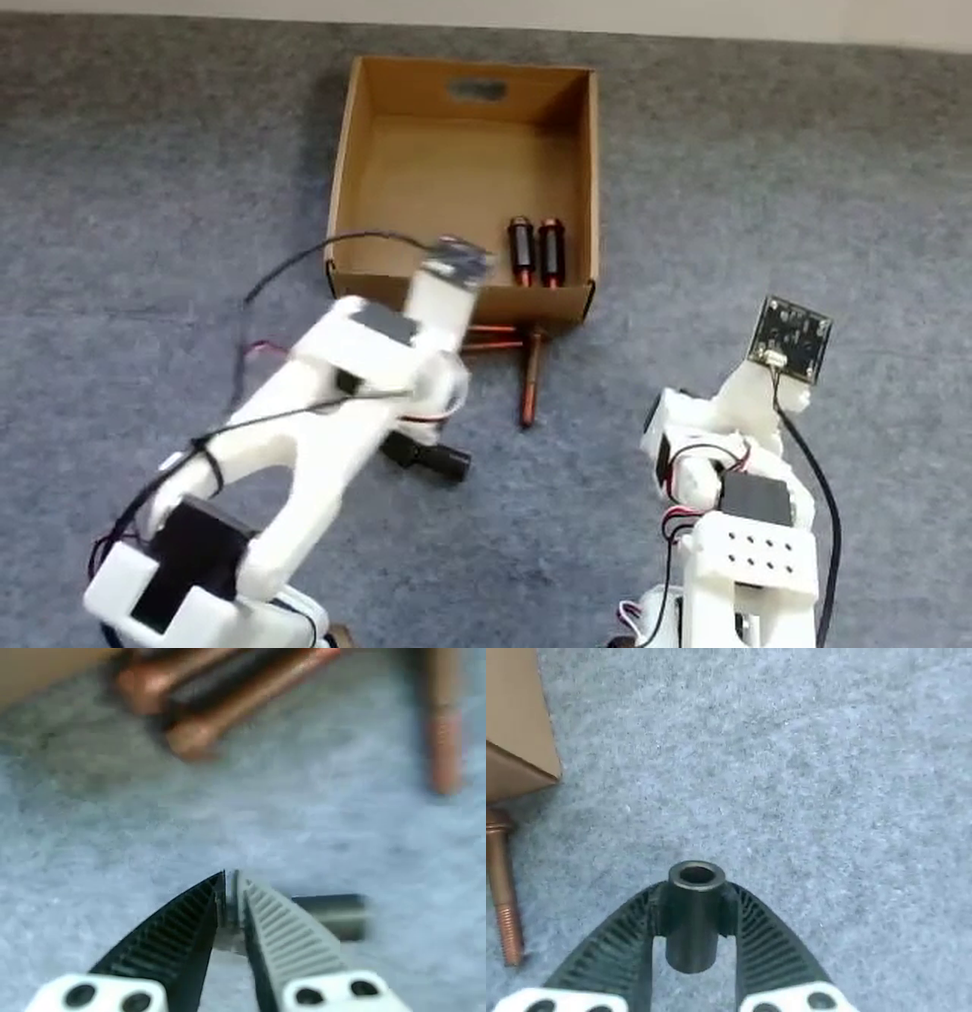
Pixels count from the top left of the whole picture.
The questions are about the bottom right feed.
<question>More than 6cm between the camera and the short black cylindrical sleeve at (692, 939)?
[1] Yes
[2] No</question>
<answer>1</answer>
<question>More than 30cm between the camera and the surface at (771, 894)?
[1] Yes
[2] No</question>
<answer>2</answer>
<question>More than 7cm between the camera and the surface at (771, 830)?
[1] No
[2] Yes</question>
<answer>2</answer>
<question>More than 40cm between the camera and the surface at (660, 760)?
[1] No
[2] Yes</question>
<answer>1</answer>
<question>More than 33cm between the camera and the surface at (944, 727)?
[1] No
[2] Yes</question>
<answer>1</answer>
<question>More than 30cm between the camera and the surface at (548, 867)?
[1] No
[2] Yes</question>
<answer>1</answer>
